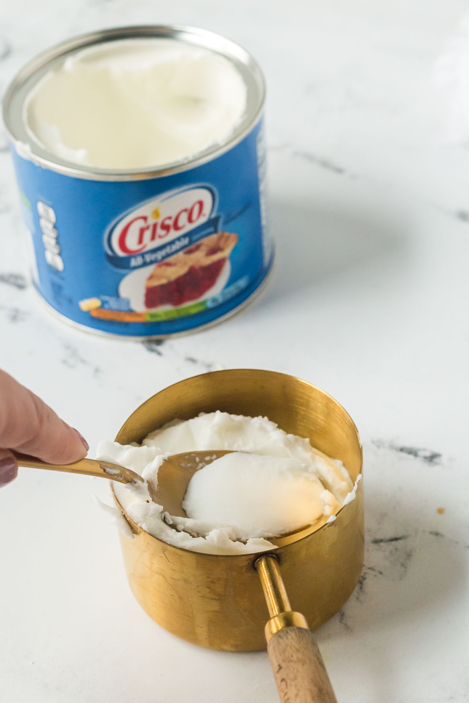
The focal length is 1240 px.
How broad is the gold measuring cup located at (235, 580), in centimeters?
Maybe 8.6 centimetres.
What distance is the gold measuring cup located at (235, 580) from the camera at, in centimeters?
I'd say 41.1 centimetres.
